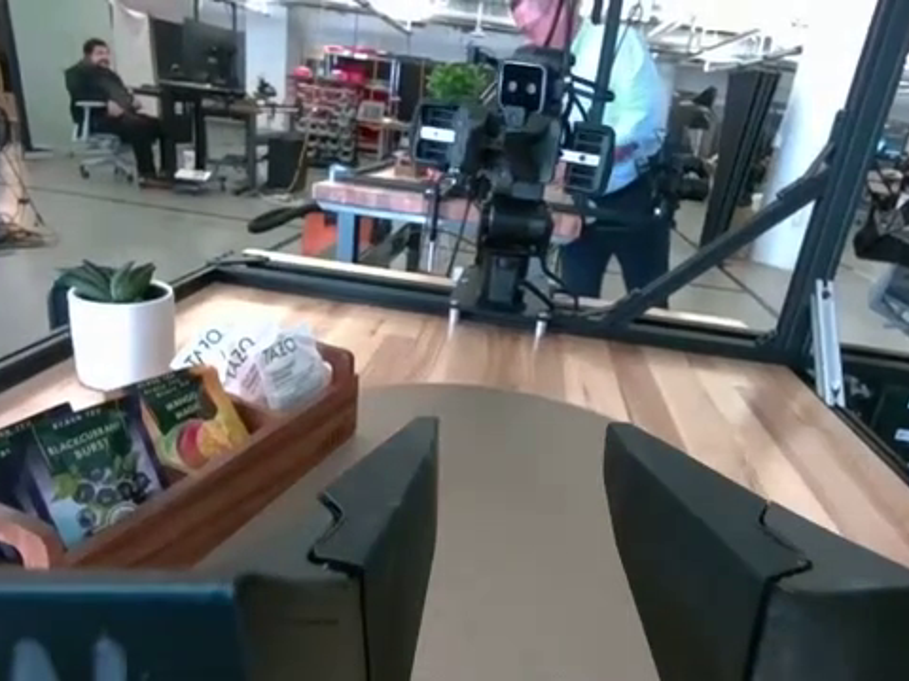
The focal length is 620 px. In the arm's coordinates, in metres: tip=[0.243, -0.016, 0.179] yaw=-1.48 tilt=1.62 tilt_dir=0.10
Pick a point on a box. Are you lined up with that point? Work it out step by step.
Box: pixel (231, 475)
Spot straight below the gripper: below the picture
Error right in the picture ≈ -0.130 m
Error up in the picture ≈ 0.202 m
Picture right, in the arm's axes = (cos(yaw), sin(yaw)) = (cos(-1.48), sin(-1.48)) = (0.091, -0.996)
Picture up, in the arm's axes = (-sin(yaw), cos(yaw)) = (0.996, 0.091)
Move = error right * picture right + error up * picture up = -0.130 * (0.091, -0.996) + 0.202 * (0.996, 0.091) = (0.189, 0.148) m
New position = tip + move = (0.243, -0.016) + (0.189, 0.148) = (0.432, 0.132) m
Length of the move = sqrt(0.189^2 + 0.148^2) = 0.240 m
Lined up (within 0.02 m)? 0.240 >= 0.02, so no
